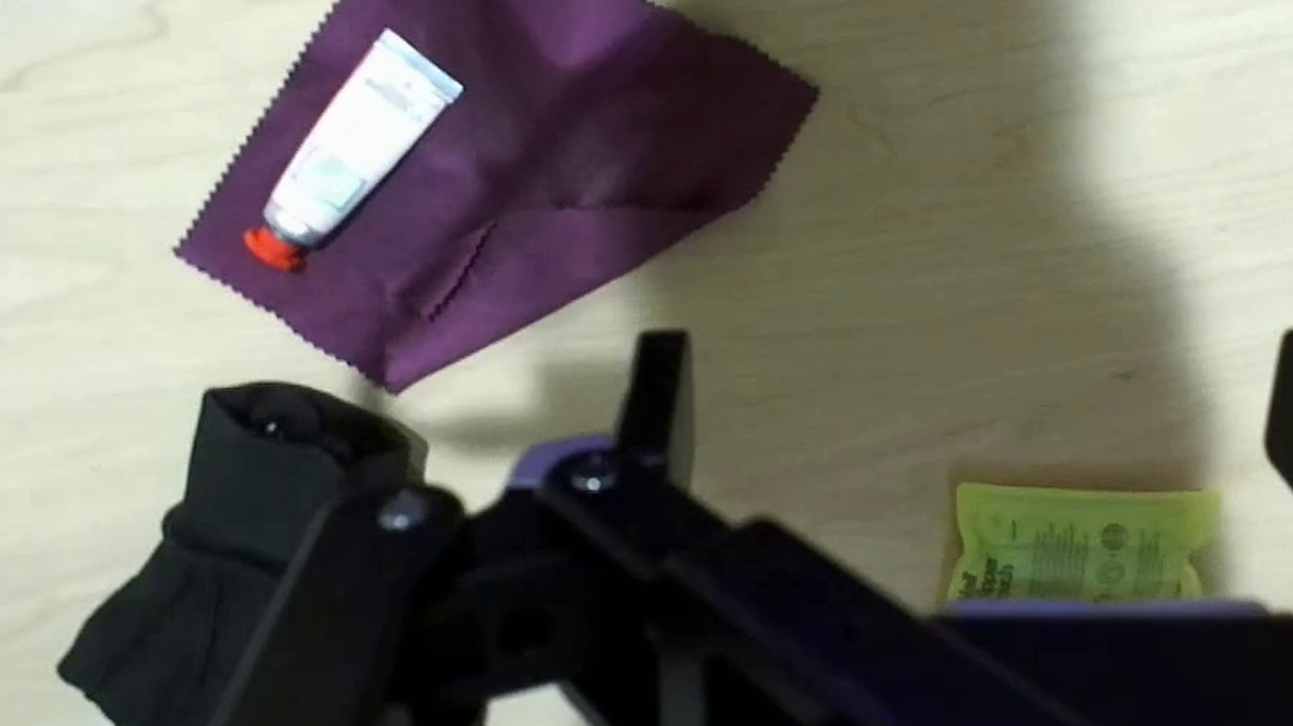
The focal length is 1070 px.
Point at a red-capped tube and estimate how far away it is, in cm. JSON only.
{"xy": [362, 139], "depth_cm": 35.2}
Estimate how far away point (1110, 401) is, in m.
0.393
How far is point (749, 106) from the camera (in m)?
0.358
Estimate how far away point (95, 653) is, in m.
0.363
